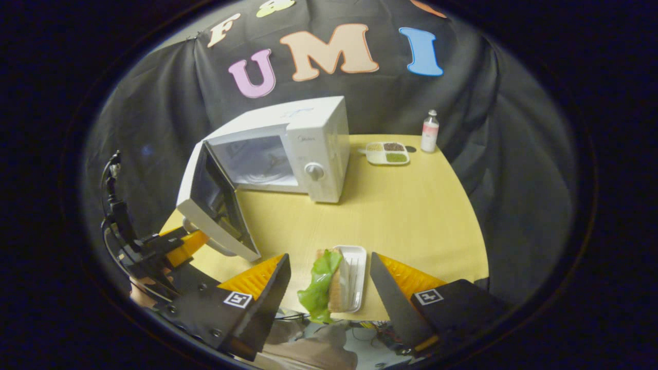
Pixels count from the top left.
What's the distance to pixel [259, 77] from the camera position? 0.523 meters.
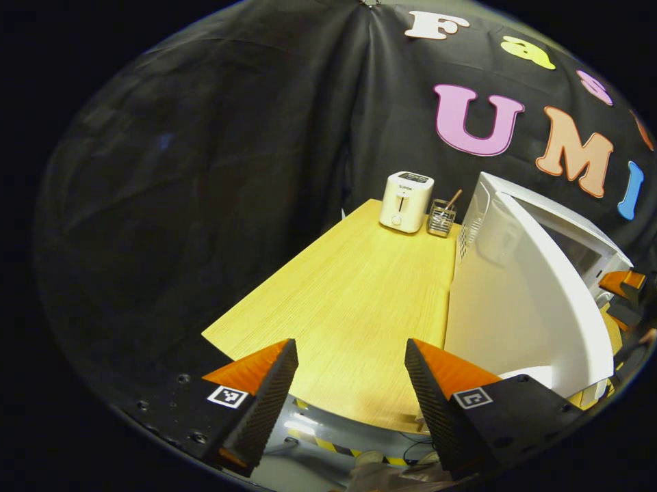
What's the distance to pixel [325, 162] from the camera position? 0.723 meters.
